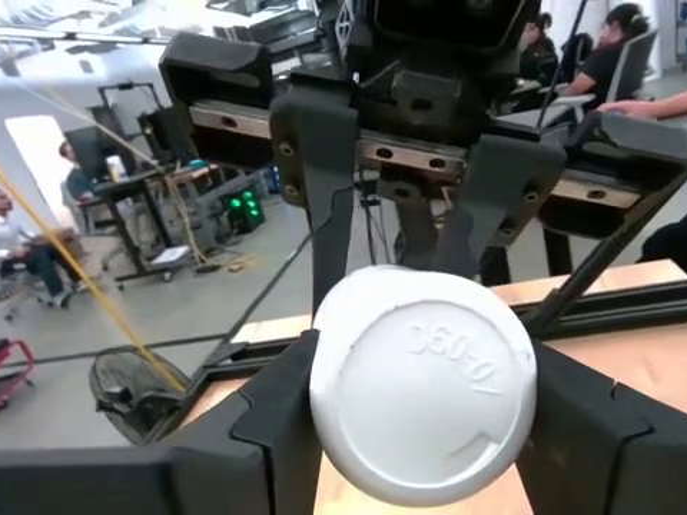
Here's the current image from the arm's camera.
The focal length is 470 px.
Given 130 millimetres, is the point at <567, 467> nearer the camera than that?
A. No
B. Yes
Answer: B
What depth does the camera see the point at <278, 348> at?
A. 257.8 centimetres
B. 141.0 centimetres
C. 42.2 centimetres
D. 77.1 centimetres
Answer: D
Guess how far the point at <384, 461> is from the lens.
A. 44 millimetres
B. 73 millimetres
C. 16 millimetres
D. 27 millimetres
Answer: B
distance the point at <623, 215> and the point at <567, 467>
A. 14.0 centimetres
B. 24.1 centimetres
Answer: A
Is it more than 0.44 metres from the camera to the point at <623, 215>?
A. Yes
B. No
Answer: B
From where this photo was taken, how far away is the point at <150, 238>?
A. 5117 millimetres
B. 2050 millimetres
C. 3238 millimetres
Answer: A
